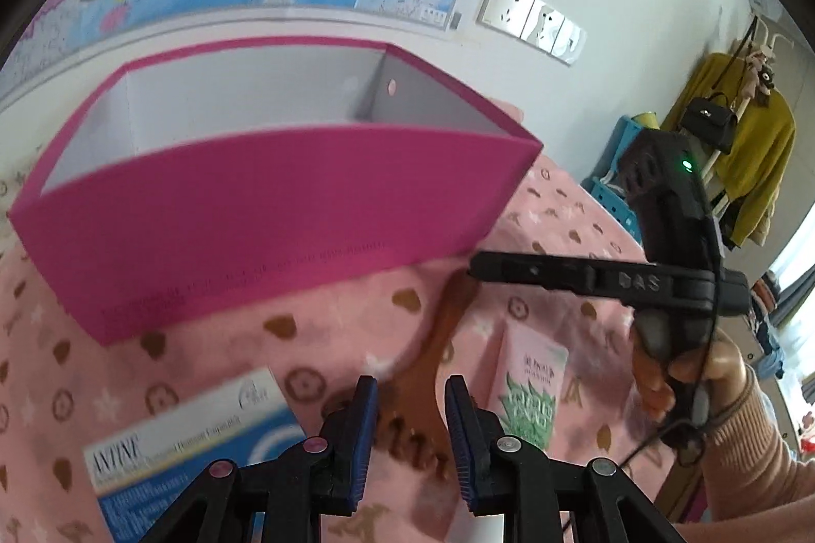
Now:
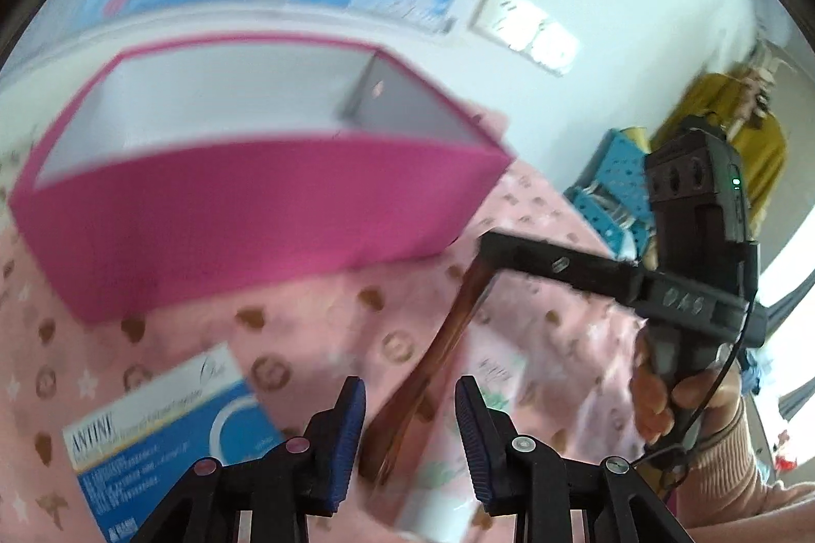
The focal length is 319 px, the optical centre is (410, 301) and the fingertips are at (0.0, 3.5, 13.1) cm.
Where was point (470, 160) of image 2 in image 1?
[496, 150]
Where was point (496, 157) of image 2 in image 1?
[524, 145]
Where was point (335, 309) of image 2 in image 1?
[368, 313]
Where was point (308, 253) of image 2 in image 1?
[338, 256]
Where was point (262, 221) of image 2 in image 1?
[287, 223]
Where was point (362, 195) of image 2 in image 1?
[392, 191]
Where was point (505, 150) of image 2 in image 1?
[532, 137]
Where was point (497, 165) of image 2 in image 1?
[526, 152]
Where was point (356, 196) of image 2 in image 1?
[386, 191]
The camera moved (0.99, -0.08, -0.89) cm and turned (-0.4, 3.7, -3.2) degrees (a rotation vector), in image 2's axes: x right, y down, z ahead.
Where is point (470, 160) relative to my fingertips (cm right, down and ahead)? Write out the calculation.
Match in image 1: (496, 150)
Lens distortion: too large to triangulate
Estimated depth ≈ 17.2 cm
Right of the camera ≈ 3.5 cm
Down from the camera ≈ -8.3 cm
From the fingertips = (right, down, depth) − fingertips = (3.5, -8.3, 17.2) − (0.0, 3.5, 13.1) = (3.5, -11.8, 4.1) cm
If I closed now, would that point be between the fingertips? no
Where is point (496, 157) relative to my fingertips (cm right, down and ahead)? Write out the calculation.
Match in image 1: (524, 145)
Lens distortion: too large to triangulate
Estimated depth ≈ 17.9 cm
Right of the camera ≈ 5.4 cm
Down from the camera ≈ -9.0 cm
From the fingertips = (right, down, depth) − fingertips = (5.4, -9.0, 17.9) − (0.0, 3.5, 13.1) = (5.4, -12.5, 4.8) cm
If I closed now, would that point be between the fingertips? no
